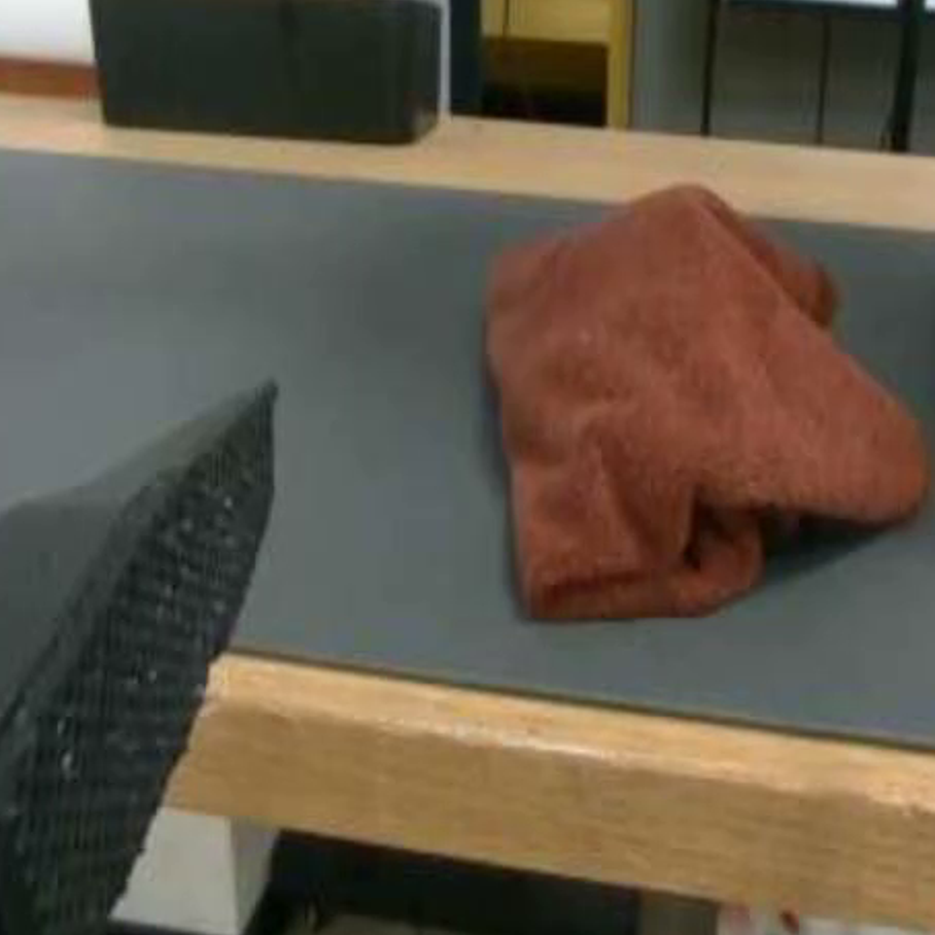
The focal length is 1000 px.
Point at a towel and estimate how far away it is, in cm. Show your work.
Position in the image: (686, 414)
Edges: (509, 469), (833, 343)
Apparent size = √((833 - 509)² + (469 - 343)²) = 348 px
Real size ≈ 8.6 cm
Depth = focal length × real size / apparent size = 1000 × 8.6 / 348 = 24.7 cm
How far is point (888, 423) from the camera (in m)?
0.259
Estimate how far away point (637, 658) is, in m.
0.216
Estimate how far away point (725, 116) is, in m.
2.606
